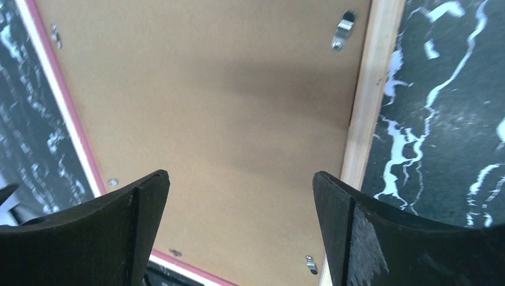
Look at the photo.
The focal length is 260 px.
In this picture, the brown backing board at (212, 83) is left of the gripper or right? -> left
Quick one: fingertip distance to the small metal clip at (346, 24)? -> approximately 11.5 cm
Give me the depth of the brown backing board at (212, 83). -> approximately 22.2 cm
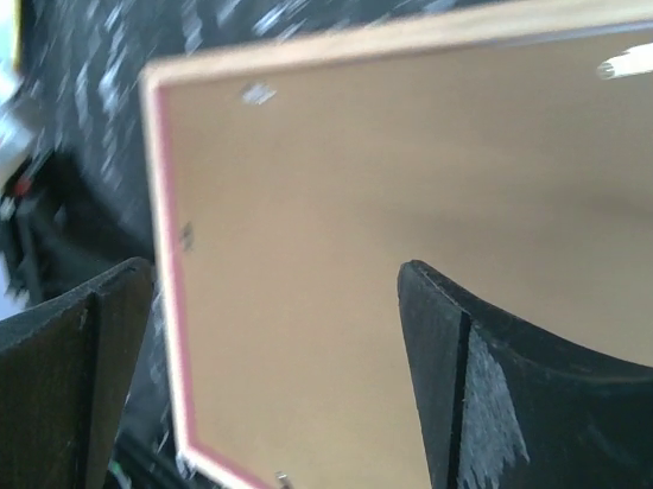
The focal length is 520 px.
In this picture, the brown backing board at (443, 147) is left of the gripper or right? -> right
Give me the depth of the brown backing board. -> approximately 26.5 cm
